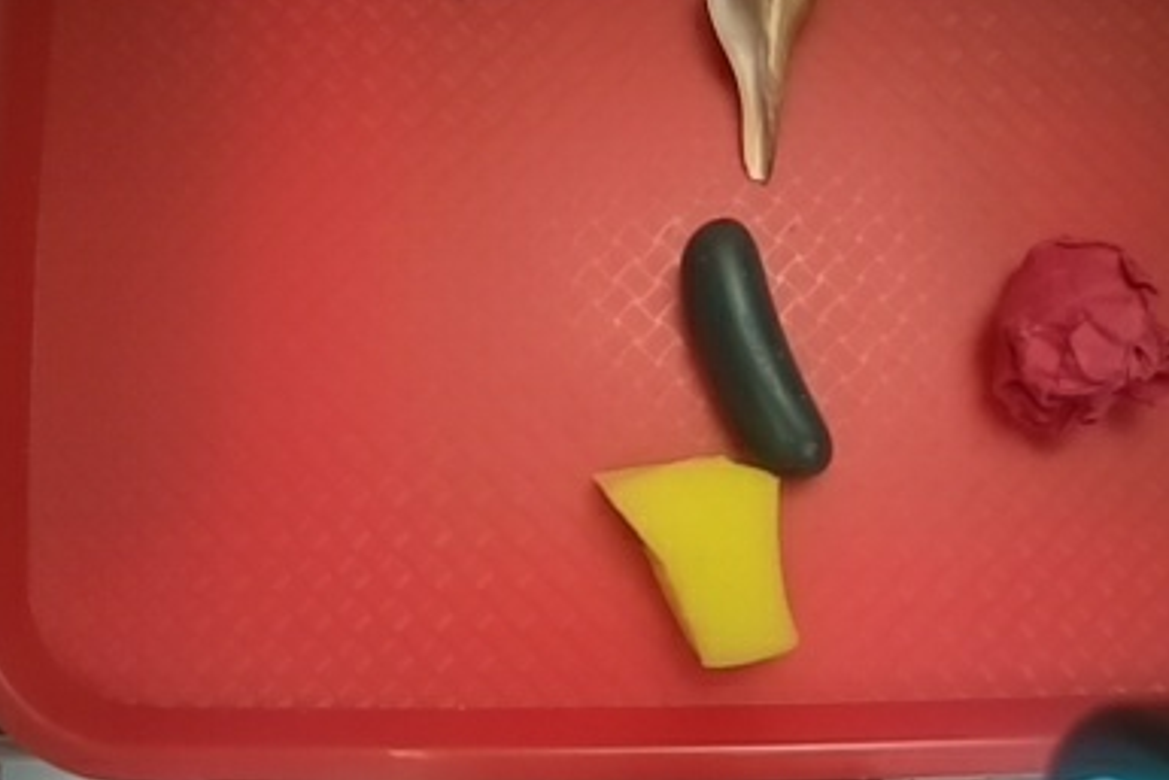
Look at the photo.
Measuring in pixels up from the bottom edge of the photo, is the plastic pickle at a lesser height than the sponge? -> no
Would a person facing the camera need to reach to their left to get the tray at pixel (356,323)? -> no
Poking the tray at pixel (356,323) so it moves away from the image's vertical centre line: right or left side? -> right
